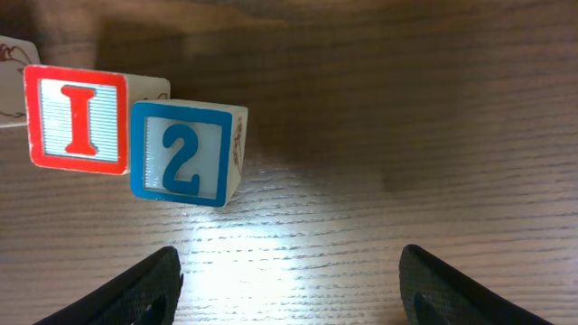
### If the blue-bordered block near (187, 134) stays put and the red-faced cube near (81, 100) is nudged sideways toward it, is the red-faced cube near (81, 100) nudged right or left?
Right.

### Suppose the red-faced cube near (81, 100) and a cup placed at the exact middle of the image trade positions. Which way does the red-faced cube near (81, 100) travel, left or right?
Right.

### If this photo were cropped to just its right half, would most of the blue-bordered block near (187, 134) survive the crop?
No.

